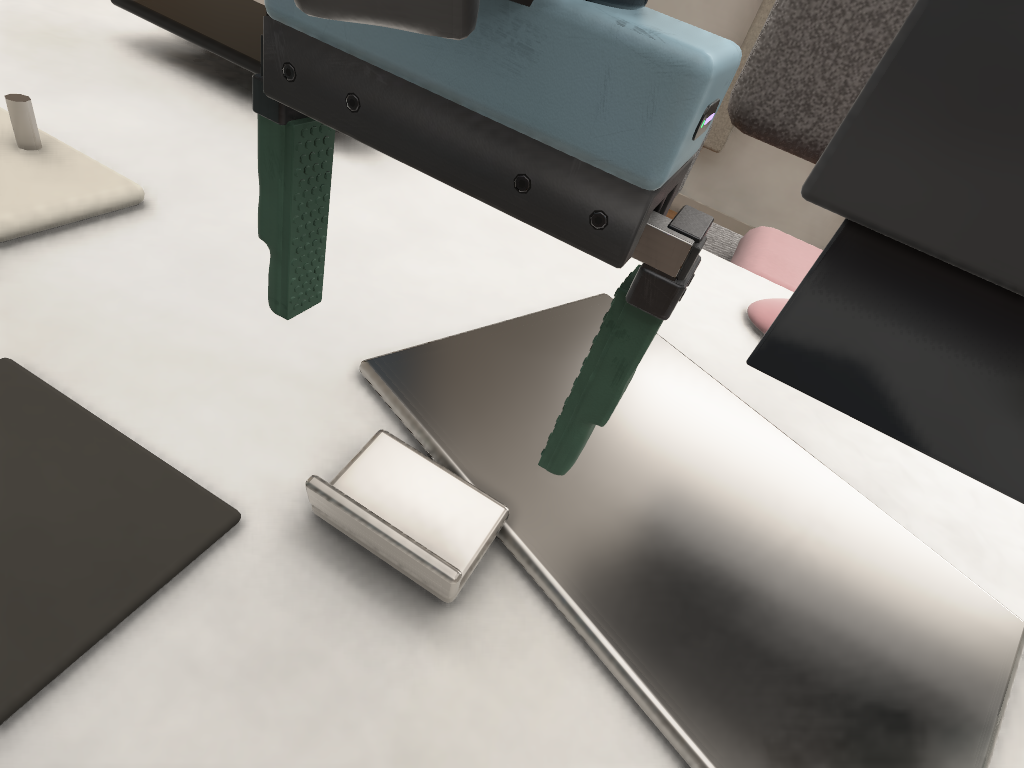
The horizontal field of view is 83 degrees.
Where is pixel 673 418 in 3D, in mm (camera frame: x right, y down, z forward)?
(122, 26, 440)

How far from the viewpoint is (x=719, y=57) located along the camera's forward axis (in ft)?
0.39

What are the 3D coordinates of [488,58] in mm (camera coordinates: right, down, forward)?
(-5, -72, 128)

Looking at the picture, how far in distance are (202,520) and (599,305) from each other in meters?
0.37

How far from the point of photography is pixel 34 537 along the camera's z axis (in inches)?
10.01

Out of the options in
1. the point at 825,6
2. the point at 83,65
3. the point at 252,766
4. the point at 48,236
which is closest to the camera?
the point at 252,766

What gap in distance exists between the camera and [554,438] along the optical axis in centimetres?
19.4

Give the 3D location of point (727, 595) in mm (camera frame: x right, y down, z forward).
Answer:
(123, 120, 331)

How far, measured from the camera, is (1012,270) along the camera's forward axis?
0.29m

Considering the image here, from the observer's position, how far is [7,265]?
15.07 inches

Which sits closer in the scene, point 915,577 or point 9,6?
point 915,577

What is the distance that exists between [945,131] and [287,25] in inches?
11.72

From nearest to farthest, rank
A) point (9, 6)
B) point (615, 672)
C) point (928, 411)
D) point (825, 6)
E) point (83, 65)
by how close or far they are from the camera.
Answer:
point (615, 672)
point (928, 411)
point (83, 65)
point (9, 6)
point (825, 6)

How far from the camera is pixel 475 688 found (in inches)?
10.49

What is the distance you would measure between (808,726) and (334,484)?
26.7 cm

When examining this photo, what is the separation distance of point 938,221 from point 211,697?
0.41 meters

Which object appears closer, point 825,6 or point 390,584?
point 390,584

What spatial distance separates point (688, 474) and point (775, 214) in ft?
9.60

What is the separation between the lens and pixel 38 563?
247mm

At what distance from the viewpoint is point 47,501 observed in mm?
267

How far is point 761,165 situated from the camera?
2827 mm

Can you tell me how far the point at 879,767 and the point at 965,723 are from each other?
0.241ft

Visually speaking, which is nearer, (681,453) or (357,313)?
(681,453)
